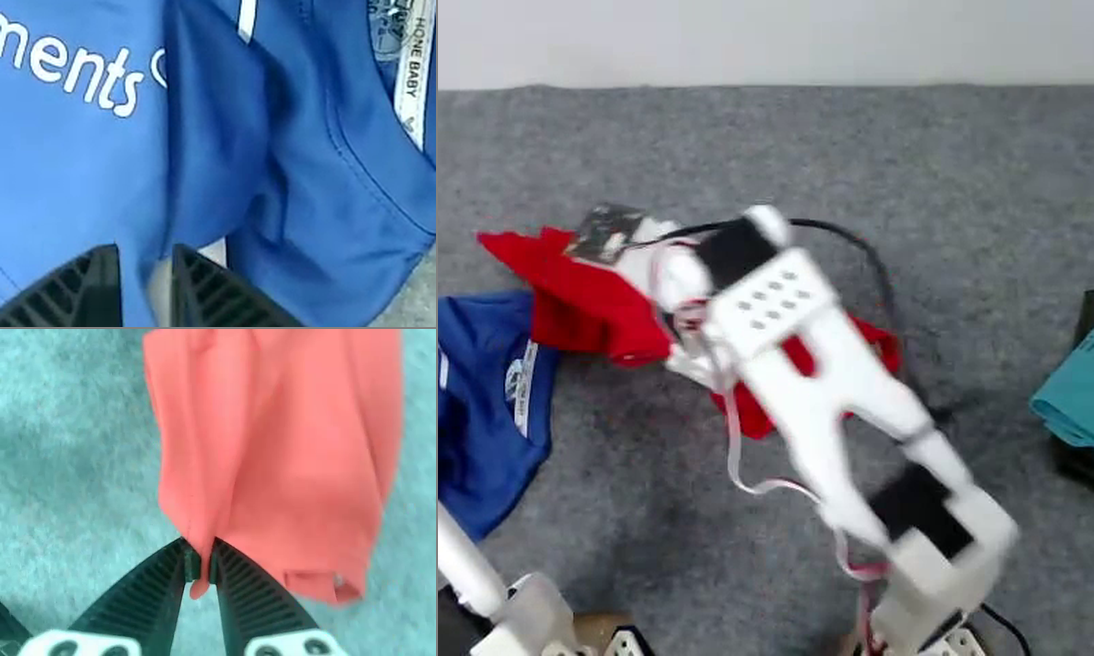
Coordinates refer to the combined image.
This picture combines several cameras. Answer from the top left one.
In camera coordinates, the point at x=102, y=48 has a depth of 0.199 m.
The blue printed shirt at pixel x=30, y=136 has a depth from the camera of 0.209 m.
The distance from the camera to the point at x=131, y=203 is 0.177 m.
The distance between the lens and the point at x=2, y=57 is 0.206 m.
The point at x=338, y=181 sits 0.247 m from the camera.
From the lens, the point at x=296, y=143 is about 0.243 m away.
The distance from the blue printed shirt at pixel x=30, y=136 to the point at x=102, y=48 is 0.038 m.
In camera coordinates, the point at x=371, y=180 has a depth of 0.246 m.
